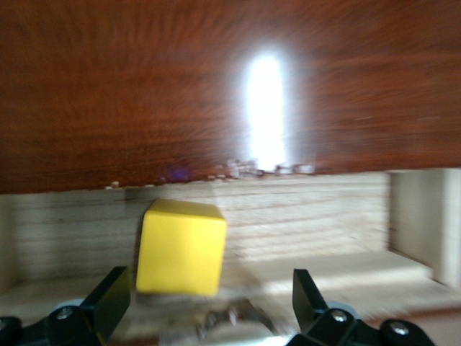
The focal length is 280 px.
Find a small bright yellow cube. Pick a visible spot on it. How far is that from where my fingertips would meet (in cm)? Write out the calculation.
Where the fingertips would meet: at (213, 275), depth ≈ 16.4 cm
Small bright yellow cube: at (183, 236), depth ≈ 18.5 cm
Ahead = object depth − fingertip depth = 18.5 − 16.4 = 2.1 cm
Right of the fingertips ≈ -2.2 cm
Down from the fingertips ≈ -1.9 cm
Total distance = √(ahead² + right² + down²) = √(2.1² + (-2.2)² + (-1.9)²) = 3.6 cm
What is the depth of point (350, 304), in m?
0.185
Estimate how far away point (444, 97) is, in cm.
15.3
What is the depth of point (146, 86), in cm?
12.7
